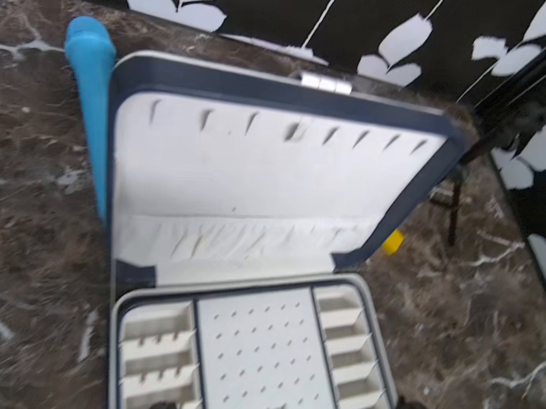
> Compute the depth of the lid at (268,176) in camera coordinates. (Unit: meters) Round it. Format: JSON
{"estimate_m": 0.25}
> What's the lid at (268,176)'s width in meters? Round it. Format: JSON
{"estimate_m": 0.24}
